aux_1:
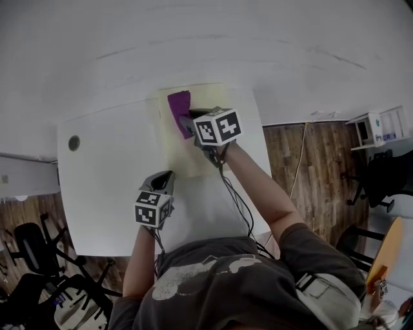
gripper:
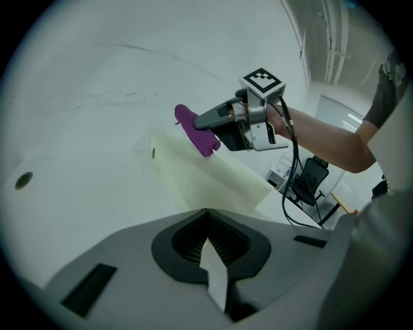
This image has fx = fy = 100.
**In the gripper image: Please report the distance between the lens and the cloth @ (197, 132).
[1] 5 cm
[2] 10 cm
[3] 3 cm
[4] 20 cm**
4

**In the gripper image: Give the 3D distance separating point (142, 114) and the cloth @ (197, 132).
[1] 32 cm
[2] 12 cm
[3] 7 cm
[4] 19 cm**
4

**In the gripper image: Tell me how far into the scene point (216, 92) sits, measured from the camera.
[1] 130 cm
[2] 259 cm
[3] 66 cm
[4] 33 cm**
4

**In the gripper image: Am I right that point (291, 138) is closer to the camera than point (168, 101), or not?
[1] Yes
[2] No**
1

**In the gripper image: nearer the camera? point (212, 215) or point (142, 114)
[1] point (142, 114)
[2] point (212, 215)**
2

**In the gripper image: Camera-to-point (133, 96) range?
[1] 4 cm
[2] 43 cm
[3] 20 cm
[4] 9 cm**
3

